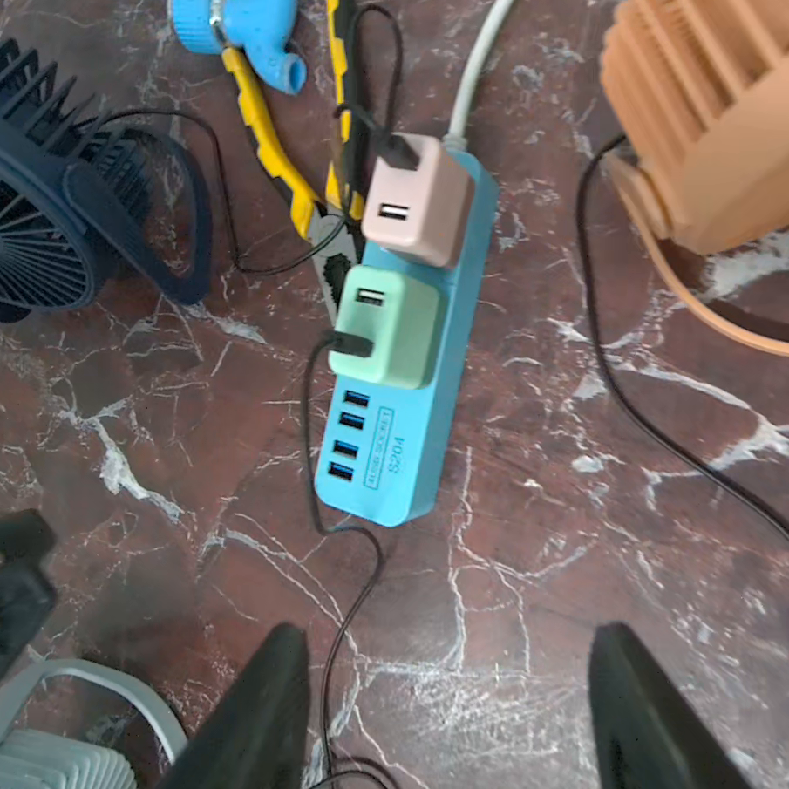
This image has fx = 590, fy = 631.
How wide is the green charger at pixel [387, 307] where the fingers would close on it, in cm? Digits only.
4.1
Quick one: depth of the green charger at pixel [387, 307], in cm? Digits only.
21.7
